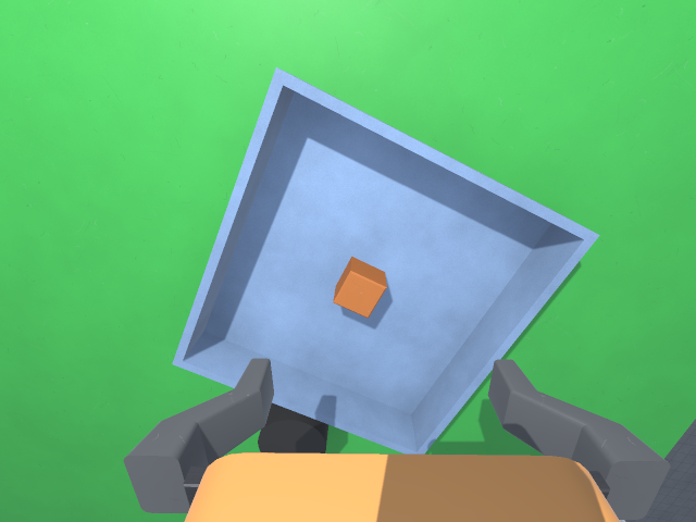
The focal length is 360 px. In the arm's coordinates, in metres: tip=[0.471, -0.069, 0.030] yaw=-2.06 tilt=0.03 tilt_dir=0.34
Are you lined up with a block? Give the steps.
Block: at (360, 287)
Spot straight below the gripper: (374, 287)
Gap right in the picture ≈ -0.008 m
Gap up in the picture ≈ -0.001 m
Picture right, in the arm's axes = (cos(yaw), sin(yaw)) = (cos(-2.06), sin(-2.06)) = (-0.470, -0.883)
Picture up, in the arm's axes = (-sin(yaw), cos(yaw)) = (0.883, -0.470)
Move = gap right × picture right + gap up × picture up = -0.008 × (-0.470, -0.883) + (-0.001) × (0.883, -0.470) = (0.003, 0.008) m
Target = tip + move = (0.471, -0.069) + (0.003, 0.008) = (0.474, -0.061) m
Length of the move = √(0.003² + 0.008²) = 0.009 m
Lined up (within 0.02 m)? 0.009 < 0.02, so yes
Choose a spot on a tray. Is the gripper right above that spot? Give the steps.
Tray: at (390, 223)
Spot straight below the gripper: (374, 287)
Gap right in the picture ≈ 0.010 m
Gap up in the picture ≈ 0.032 m
Picture right, in the arm's axes = (cos(yaw), sin(yaw)) = (cos(-2.06), sin(-2.06)) = (-0.470, -0.883)
Picture up, in the arm's axes = (-sin(yaw), cos(yaw)) = (0.883, -0.470)
Move = gap right × picture right + gap up × picture up = 0.010 × (-0.470, -0.883) + 0.032 × (0.883, -0.470) = (0.024, -0.024) m
Target = tip + move = (0.471, -0.069) + (0.024, -0.024) = (0.495, -0.093) m
Length of the move = √(0.024² + (-0.024)²) = 0.034 m
Lined up (within 0.02 m)? 0.034 ≥ 0.02, so no
